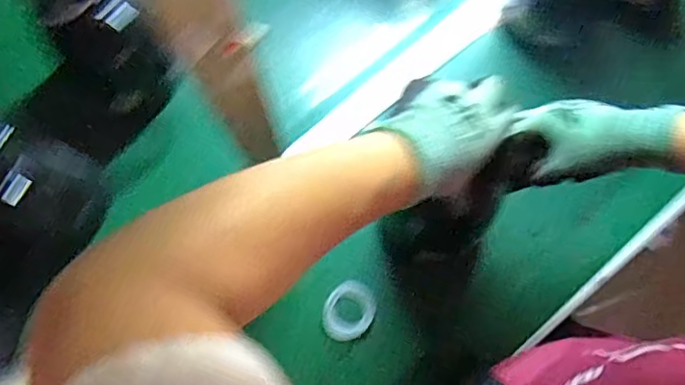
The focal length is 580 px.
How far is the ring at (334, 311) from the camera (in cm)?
70.7
